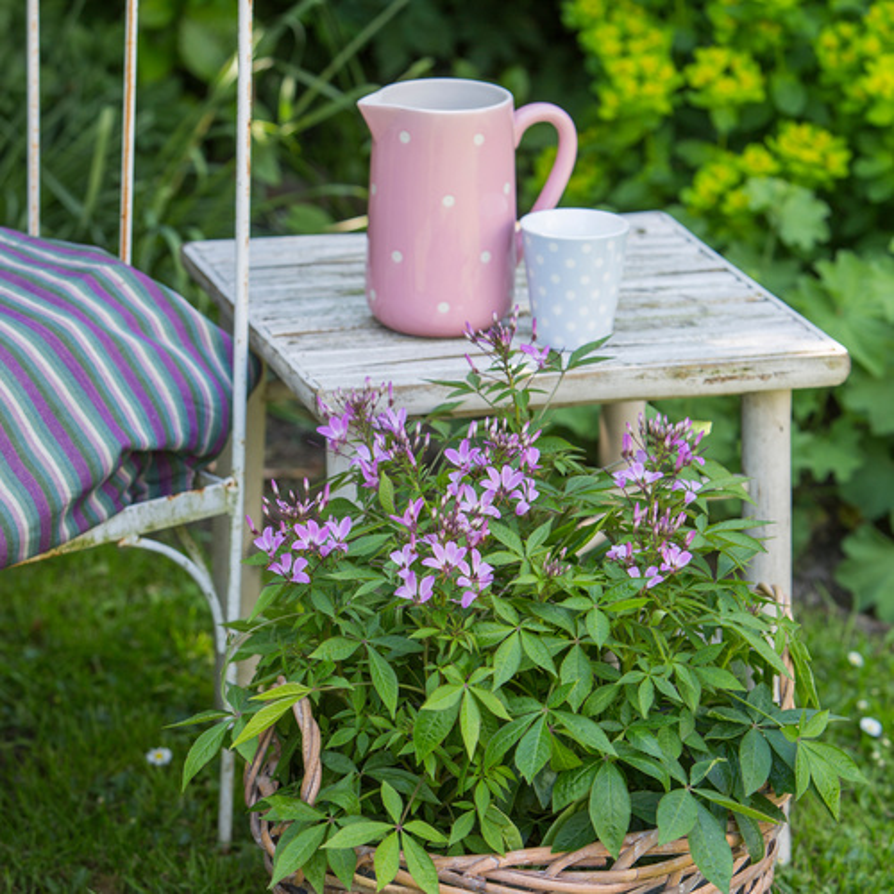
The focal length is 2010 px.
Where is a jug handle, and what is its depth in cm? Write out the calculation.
Position in the image: (562, 154)
Opposite edges: (519, 260), (551, 104)
Apparent span = √((551 − 519)² + (260 − 104)²) = 159 px
True span ≈ 13.1 cm
Distance = focal length × true span / apparent span = 2010 × 13.1 / 159 = 165.6 cm
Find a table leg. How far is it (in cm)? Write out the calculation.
Position in the image: (771, 496)
Opposite edges: (764, 392), (789, 860)
Apparent span = √((789 − 764)² + (860 − 392)²) = 469 px
True span ≈ 39.3 cm
Distance = focal length × true span / apparent span = 2010 × 39.3 / 469 = 168.4 cm
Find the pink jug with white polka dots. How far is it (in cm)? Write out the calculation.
Position in the image: (449, 201)
Opposite edges: (424, 335), (471, 81)
Apparent span = √((471 − 424)² + (335 − 81)²) = 258 px
True span ≈ 20.7 cm
Distance = focal length × true span / apparent span = 2010 × 20.7 / 258 = 161.3 cm
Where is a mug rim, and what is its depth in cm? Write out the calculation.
Position in the image: (567, 213)
Opposite edges: (519, 222), (628, 226)
Apparent span = √((628 − 519)² + (226 − 222)²) = 109 px
True span ≈ 8.8 cm
Distance = focal length × true span / apparent span = 2010 × 8.8 / 109 = 162.3 cm
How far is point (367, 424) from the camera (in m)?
1.435
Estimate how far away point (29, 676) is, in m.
2.112
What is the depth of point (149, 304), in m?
1.667
